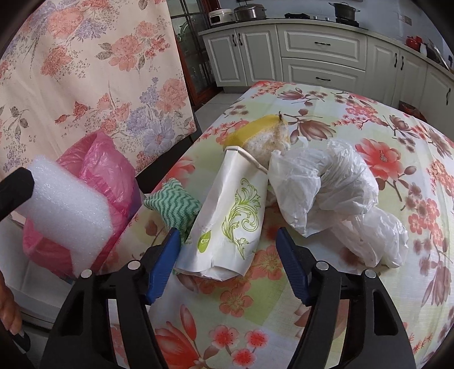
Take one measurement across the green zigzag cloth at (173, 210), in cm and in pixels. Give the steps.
Physical size ≈ 3.3 cm
Edge pixels: (163, 221), (189, 194)
Size in the image = √((189 - 163)² + (221 - 194)²) = 37 px
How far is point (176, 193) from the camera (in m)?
0.153
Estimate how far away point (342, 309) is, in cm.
8.6
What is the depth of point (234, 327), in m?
0.101
